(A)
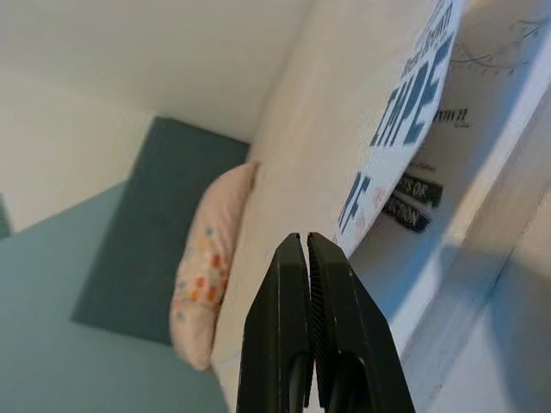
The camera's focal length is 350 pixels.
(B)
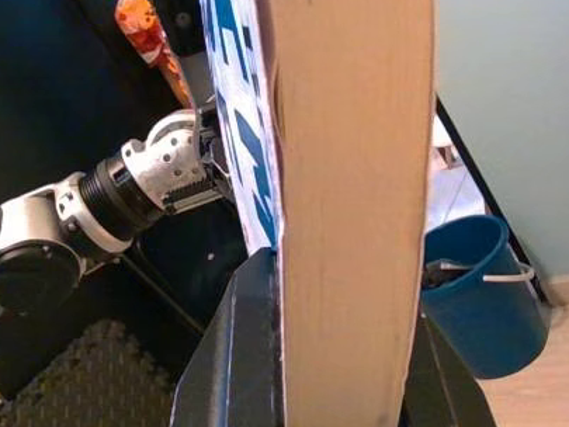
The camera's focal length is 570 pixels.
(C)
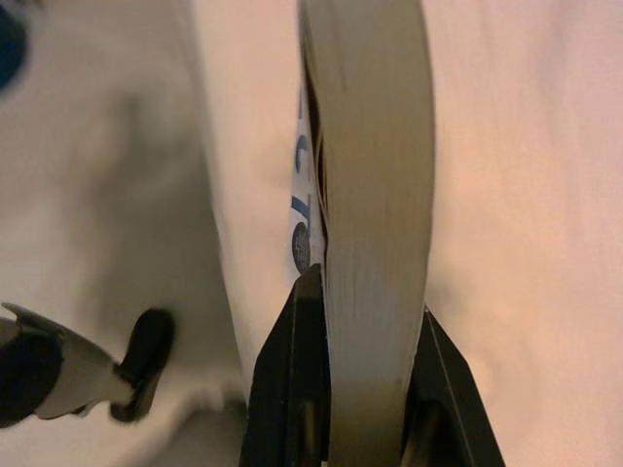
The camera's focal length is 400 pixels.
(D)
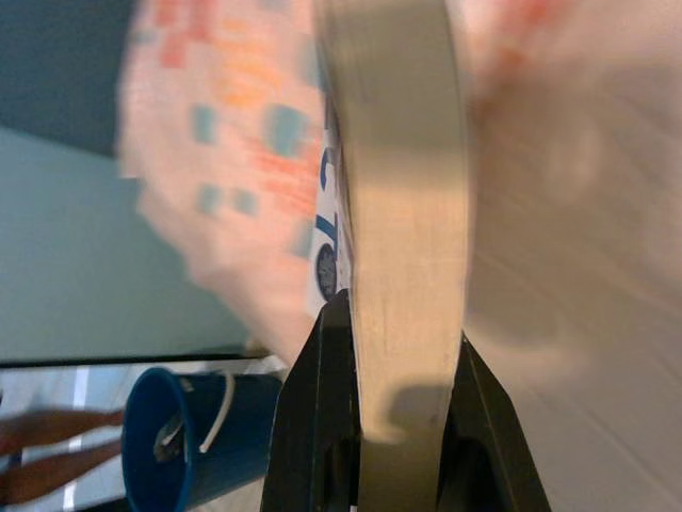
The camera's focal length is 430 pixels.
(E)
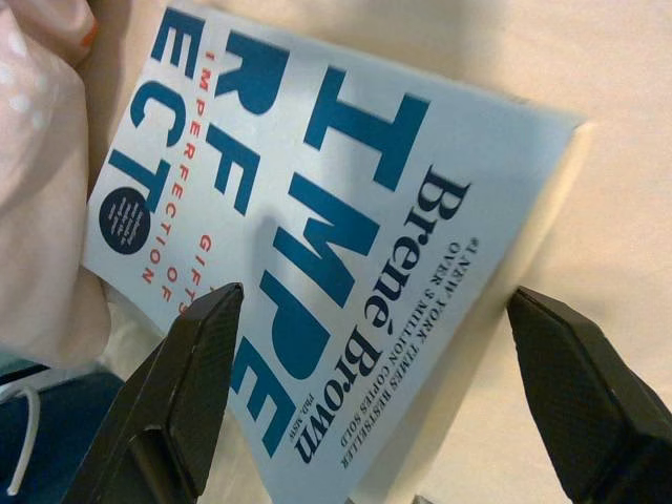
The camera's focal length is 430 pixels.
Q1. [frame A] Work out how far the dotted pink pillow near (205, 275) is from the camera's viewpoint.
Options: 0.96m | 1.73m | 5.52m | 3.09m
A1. 0.96m

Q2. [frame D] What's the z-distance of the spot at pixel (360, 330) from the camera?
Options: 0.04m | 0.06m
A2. 0.06m

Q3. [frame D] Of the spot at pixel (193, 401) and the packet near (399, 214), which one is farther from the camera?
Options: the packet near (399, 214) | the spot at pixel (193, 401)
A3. the spot at pixel (193, 401)

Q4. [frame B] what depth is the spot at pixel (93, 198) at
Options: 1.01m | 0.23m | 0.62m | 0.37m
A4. 0.37m

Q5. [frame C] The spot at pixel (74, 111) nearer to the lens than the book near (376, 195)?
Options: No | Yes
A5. No

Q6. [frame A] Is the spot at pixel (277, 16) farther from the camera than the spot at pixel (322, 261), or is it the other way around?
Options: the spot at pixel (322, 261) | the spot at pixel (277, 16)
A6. the spot at pixel (277, 16)

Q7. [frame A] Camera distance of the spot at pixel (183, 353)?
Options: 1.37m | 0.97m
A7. 0.97m

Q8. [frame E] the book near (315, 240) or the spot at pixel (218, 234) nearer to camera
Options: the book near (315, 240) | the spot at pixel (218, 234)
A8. the book near (315, 240)

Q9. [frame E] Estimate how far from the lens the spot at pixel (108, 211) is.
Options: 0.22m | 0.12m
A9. 0.22m

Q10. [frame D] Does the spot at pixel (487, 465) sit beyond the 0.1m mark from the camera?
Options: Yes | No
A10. No

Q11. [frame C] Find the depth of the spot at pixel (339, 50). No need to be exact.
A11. 0.06m

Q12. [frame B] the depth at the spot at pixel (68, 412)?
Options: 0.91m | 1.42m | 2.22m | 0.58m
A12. 0.91m

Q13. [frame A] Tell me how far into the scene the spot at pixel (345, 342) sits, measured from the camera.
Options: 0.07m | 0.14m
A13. 0.07m

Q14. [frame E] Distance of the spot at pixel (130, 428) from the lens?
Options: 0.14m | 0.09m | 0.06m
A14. 0.06m

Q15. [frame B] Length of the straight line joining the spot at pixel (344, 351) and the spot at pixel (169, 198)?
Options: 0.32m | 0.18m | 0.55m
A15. 0.32m

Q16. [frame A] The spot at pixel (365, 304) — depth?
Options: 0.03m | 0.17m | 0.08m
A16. 0.08m

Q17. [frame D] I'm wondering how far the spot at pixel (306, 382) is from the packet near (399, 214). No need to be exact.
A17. 0.03m

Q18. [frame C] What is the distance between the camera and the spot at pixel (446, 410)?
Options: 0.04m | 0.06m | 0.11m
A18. 0.06m

